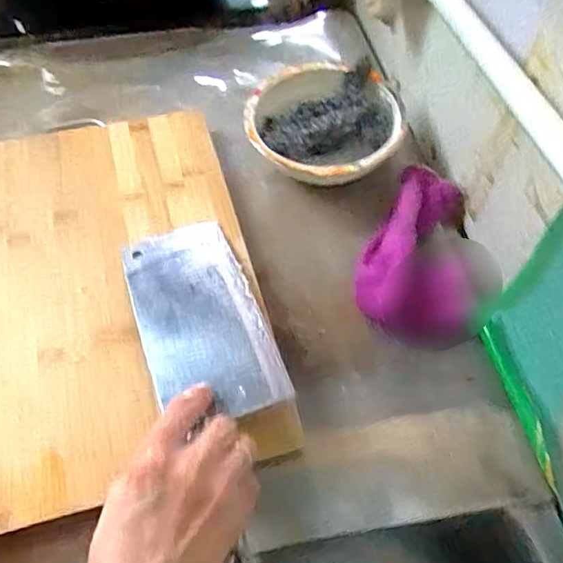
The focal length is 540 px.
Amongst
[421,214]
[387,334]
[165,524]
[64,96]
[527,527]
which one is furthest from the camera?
[64,96]

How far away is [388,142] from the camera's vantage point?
511mm

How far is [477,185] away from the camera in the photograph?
481 mm

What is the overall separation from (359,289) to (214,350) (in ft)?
0.454

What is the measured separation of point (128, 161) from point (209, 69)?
0.717ft

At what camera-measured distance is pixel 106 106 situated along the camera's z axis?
0.669 metres

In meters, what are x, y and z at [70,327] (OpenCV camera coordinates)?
(-0.172, 0.037, 0.439)

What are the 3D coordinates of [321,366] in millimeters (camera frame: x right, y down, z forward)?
(33, 70, 445)

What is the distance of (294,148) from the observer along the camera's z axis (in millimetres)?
531

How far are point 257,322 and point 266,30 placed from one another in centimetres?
46.6

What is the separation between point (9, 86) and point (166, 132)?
0.817 feet

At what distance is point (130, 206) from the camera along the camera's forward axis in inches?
20.35

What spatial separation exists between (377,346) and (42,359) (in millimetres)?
269

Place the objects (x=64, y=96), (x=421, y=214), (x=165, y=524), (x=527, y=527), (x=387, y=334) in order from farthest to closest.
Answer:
(x=64, y=96)
(x=421, y=214)
(x=387, y=334)
(x=527, y=527)
(x=165, y=524)

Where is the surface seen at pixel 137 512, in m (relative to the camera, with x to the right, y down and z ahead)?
(-0.076, 0.121, 0.284)

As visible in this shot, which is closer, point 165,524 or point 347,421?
point 165,524

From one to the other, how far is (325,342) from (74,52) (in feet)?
1.563

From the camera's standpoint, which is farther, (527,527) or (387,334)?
(387,334)

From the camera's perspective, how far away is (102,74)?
0.673 meters

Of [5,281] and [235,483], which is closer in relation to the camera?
[235,483]

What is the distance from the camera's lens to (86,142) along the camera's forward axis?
56.2cm

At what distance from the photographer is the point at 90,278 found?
46.7 cm

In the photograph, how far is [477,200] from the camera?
0.484 m
